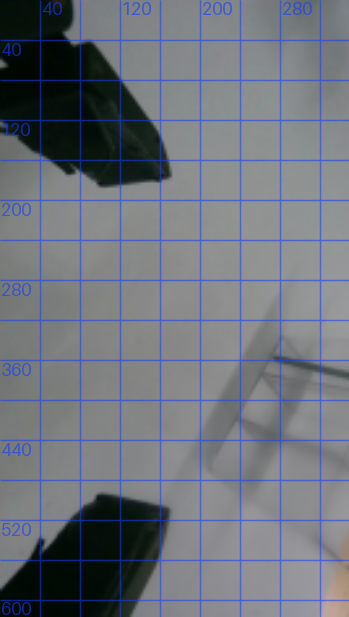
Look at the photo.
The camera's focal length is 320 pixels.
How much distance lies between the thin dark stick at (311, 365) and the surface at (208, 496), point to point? 12.1 centimeters
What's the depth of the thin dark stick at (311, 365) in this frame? 22.8 centimeters
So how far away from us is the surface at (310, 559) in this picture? 28.9 centimeters
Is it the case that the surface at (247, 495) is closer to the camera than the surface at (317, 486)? no
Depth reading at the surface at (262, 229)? 26.6 centimeters
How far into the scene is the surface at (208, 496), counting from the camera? 22.8 centimeters
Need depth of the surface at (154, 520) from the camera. 7.8 centimeters
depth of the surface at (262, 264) 26.4 centimeters
